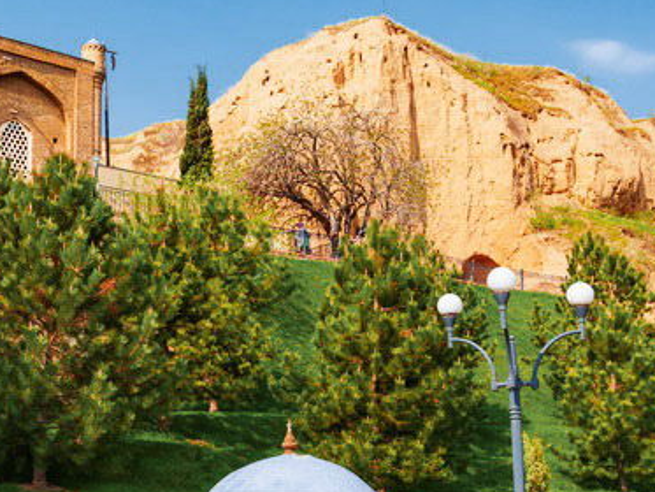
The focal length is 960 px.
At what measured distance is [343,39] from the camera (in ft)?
206

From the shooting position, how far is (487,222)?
6030 centimetres

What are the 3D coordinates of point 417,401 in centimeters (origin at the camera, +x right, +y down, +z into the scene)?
(202, 359, 2237)

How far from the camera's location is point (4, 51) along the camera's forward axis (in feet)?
135

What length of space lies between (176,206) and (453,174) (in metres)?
34.6

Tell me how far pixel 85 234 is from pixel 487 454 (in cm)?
1605

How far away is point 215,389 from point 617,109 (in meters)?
52.1

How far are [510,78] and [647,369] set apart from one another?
145ft

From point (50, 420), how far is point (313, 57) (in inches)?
1921

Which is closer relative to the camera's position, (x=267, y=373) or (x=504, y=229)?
(x=267, y=373)

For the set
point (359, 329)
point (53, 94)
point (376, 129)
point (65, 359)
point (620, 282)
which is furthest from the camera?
point (376, 129)

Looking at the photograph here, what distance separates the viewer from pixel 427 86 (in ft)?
205

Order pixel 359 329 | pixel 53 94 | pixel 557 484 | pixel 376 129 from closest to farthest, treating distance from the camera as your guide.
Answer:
pixel 359 329 → pixel 557 484 → pixel 53 94 → pixel 376 129

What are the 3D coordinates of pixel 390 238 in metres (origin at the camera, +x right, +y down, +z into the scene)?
(1.49, -0.15, 24.33)

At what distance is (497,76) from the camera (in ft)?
227

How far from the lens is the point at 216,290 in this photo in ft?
87.3

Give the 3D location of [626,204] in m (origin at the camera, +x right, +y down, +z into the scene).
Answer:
(18.30, -2.34, 64.40)

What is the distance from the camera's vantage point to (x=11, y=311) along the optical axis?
17.3 meters

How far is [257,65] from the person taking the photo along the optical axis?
67.3 meters

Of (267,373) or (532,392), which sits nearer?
(267,373)

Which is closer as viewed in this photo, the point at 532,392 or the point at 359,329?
the point at 359,329

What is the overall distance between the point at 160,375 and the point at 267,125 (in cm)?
3361

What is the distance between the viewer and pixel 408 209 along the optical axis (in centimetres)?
5151
